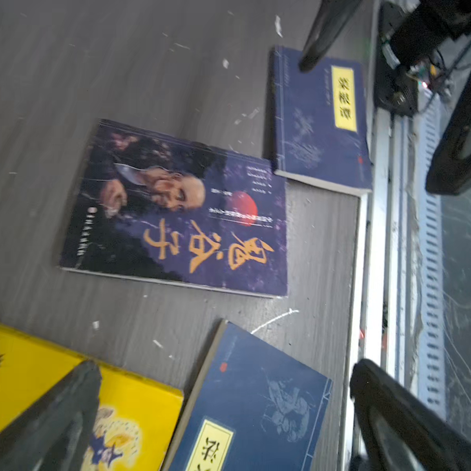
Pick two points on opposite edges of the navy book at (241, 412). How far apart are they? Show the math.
Real span ~ 13.1 cm
Edge pixels: (191, 393), (317, 441)
Span in pixels = sqrt((317 - 191)**2 + (441 - 393)**2) = 135 px
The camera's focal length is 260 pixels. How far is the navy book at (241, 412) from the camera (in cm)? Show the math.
Depth = focal length * real span / span in pixels = 260 * 13.1 / 135 = 25.2 cm
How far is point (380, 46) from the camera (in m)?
0.408
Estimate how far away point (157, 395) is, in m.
0.225
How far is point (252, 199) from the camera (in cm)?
28.7
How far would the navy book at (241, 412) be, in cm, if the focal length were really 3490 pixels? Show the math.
Depth = focal length * real span / span in pixels = 3490 * 13.1 / 135 = 338.7 cm
